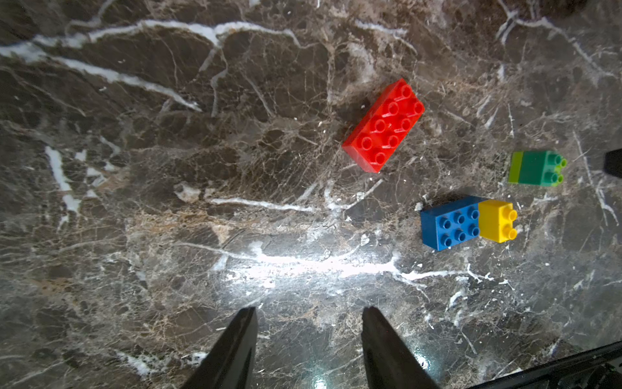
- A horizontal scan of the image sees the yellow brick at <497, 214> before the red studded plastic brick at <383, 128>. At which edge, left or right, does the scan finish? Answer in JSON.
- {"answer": "left"}
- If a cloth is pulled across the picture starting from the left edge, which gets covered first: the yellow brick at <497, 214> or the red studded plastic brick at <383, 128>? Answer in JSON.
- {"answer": "the red studded plastic brick"}
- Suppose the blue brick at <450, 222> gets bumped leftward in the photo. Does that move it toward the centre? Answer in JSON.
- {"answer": "yes"}
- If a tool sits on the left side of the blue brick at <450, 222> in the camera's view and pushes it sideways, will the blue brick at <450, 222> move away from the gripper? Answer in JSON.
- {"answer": "yes"}
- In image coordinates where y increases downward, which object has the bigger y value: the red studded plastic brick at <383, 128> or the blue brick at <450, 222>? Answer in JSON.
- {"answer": "the blue brick"}
